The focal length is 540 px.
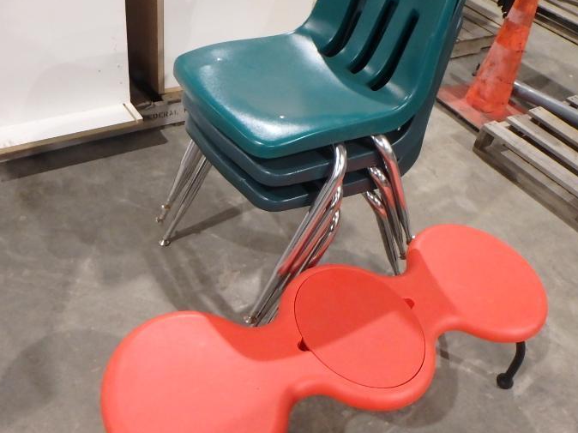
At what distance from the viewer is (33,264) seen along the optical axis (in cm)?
153

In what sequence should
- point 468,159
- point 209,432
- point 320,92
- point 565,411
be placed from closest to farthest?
1. point 209,432
2. point 320,92
3. point 565,411
4. point 468,159

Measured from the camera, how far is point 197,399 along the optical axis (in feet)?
2.99

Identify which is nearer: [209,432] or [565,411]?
[209,432]

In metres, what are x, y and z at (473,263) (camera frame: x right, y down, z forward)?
(0.46, 0.12, 1.30)

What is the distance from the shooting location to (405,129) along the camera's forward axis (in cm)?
126

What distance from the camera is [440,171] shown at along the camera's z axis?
7.06 feet

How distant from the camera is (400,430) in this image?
1.29 metres

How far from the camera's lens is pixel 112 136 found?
6.59 feet

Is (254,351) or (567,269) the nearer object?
(254,351)

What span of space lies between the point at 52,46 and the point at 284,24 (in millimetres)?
847

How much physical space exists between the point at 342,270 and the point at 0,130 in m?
1.21

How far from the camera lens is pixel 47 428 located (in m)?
1.20

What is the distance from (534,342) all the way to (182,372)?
3.61ft

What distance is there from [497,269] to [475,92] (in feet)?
4.92

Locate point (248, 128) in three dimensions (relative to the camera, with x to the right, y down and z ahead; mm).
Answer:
(-75, -165, 1016)

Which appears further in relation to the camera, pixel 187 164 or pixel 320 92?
pixel 187 164

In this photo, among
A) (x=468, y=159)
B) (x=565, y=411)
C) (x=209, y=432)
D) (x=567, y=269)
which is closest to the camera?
(x=209, y=432)

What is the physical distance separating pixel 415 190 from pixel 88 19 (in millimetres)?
1249

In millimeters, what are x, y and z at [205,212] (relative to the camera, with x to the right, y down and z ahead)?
(-274, -13, 1788)

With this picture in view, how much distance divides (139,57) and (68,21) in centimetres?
45

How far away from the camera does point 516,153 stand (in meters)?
2.23

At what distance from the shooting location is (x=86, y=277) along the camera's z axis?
4.98ft
